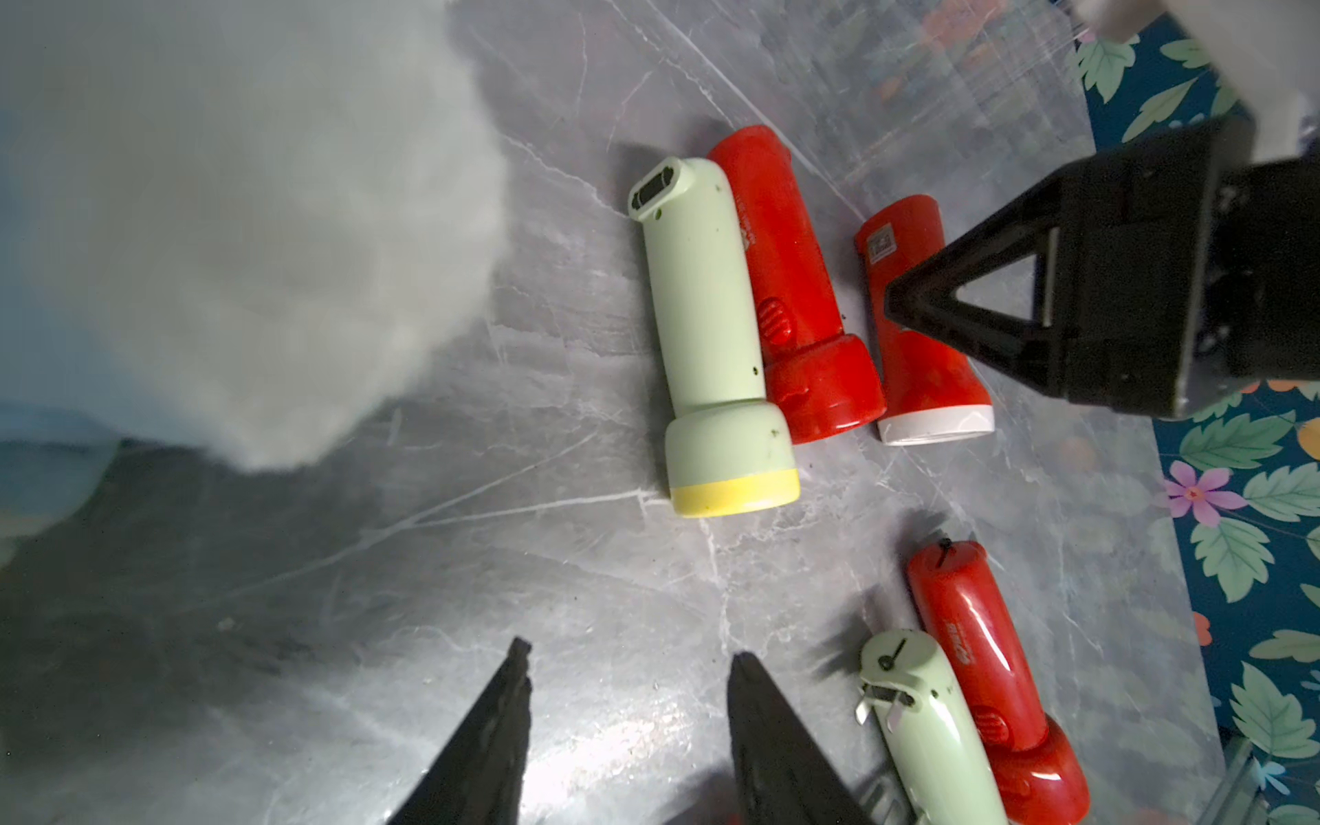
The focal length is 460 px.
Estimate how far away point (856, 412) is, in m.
0.174
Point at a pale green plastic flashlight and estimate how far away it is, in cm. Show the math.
Pixel: (726, 436)
Edge pixels: (686, 159), (738, 512)
Apparent size = √((738 - 686)² + (512 - 159)²) = 357 px
Real size ≈ 11.4 cm
Distance = focal length × real size / apparent size = 460 × 11.4 / 357 = 14.7 cm
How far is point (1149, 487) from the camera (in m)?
0.422
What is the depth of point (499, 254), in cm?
16.2
